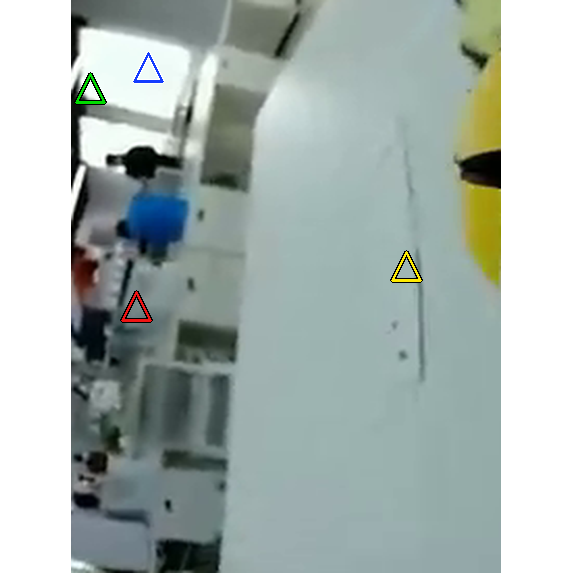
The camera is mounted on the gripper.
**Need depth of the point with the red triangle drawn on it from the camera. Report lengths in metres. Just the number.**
2.22

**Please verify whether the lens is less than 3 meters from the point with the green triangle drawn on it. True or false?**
False

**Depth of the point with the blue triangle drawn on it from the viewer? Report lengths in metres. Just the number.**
4.84

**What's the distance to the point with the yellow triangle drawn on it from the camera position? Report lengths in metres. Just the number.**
0.42

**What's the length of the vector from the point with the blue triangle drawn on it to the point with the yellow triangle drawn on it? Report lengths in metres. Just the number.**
5.48

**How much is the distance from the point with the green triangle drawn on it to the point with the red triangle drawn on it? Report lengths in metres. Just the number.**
4.47

